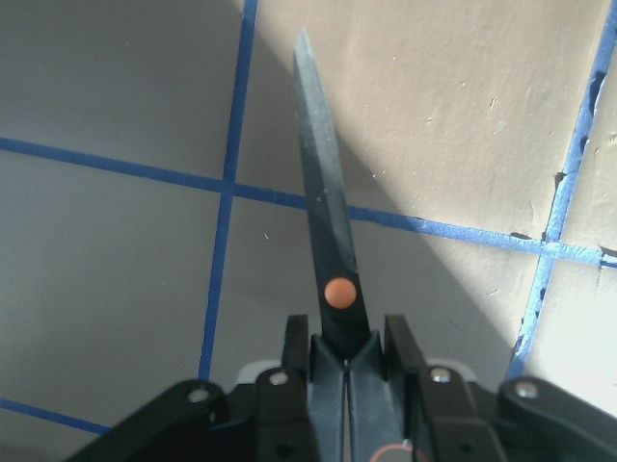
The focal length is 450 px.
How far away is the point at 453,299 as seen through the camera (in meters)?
0.327

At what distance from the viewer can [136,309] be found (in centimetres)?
36.7

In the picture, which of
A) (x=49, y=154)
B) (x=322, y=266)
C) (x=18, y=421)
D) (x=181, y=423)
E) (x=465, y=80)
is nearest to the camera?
(x=181, y=423)

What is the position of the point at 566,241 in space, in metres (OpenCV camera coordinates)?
(0.176, 0.008, 0.309)

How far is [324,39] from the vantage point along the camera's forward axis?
1.023ft

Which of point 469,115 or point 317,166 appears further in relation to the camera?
point 469,115

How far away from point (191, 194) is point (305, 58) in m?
0.206

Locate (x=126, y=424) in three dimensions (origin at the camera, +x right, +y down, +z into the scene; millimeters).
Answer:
(-38, 40, 91)

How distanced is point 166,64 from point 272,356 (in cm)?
23.9

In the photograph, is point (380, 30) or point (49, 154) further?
point (49, 154)

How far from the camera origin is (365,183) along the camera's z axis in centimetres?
32.3

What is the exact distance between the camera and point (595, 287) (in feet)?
1.022

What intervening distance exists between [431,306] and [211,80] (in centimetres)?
23.4

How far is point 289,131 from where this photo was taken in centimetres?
32.8

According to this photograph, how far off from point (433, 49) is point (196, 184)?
0.647 feet

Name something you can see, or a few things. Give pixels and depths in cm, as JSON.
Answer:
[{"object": "closed dark blades", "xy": [323, 221], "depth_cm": 14.8}]

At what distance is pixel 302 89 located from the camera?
157 millimetres

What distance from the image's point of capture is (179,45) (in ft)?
1.088
